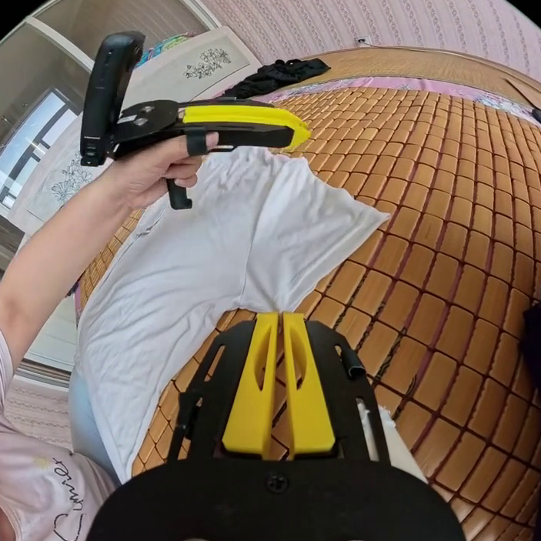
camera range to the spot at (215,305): 0.232 meters
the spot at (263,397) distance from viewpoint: 0.065 meters
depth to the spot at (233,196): 0.330 meters
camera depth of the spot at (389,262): 0.165 meters
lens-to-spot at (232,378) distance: 0.072 meters
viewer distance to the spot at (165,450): 0.165 meters
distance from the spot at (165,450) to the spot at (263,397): 0.212 meters
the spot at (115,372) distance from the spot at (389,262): 0.398 meters
